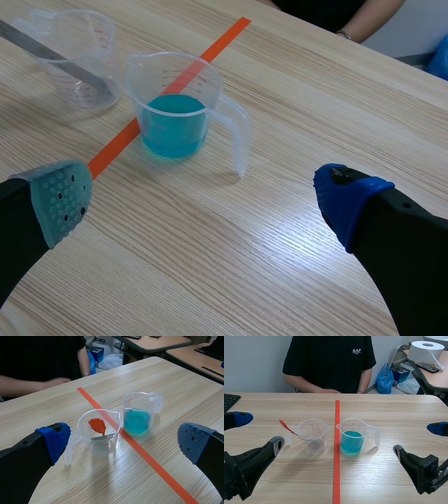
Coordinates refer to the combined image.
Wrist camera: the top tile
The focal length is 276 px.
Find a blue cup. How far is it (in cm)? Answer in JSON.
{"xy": [175, 105], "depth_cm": 32.6}
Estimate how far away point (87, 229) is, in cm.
27.7
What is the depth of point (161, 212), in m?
0.294
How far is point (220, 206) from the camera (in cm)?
30.5
